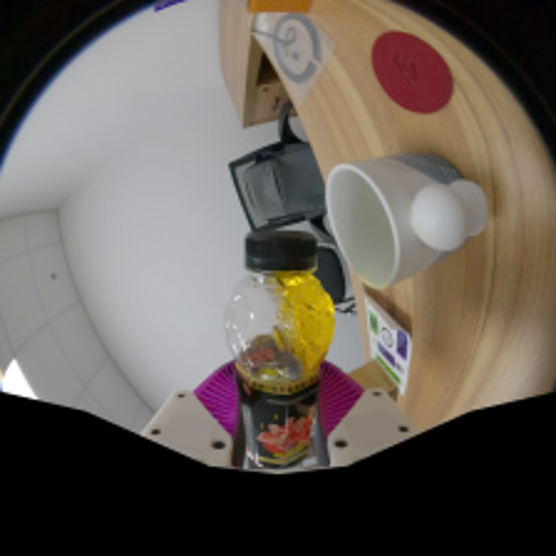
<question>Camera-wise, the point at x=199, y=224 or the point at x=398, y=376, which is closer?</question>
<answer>The point at x=398, y=376 is in front.</answer>
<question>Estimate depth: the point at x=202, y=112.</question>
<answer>The camera is 1.14 m from the point at x=202, y=112.</answer>
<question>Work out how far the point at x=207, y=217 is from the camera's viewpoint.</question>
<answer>The depth is 1.37 m.</answer>
